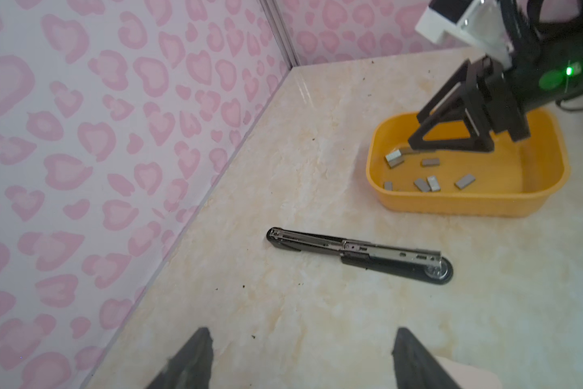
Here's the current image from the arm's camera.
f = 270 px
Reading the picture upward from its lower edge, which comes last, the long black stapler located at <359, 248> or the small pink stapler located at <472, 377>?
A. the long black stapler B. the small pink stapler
A
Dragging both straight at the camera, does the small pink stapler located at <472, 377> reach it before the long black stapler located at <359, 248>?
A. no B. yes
B
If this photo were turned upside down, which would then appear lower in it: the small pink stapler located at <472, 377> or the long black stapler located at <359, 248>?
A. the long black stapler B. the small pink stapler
A
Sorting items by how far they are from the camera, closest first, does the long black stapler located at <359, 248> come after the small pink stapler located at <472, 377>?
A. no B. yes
B
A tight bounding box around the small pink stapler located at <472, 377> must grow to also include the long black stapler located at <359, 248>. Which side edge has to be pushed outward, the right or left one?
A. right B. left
B
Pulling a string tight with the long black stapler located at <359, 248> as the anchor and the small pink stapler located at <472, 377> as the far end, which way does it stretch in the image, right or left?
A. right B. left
A
